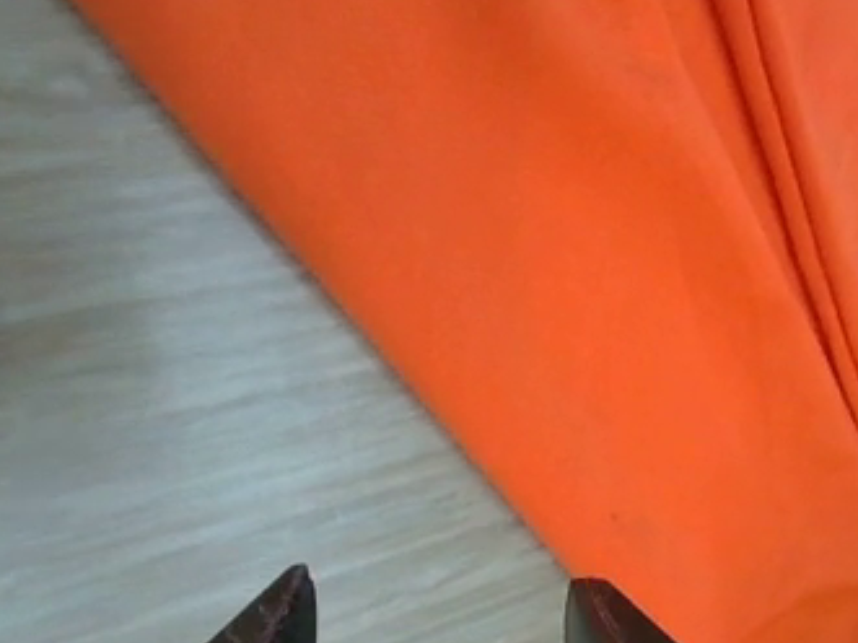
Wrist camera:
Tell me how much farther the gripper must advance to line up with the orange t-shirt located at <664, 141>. 125 mm
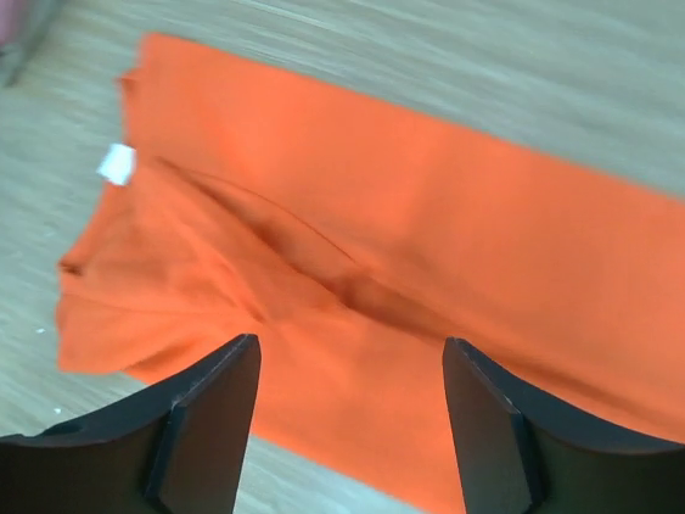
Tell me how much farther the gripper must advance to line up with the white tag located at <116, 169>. 198 mm
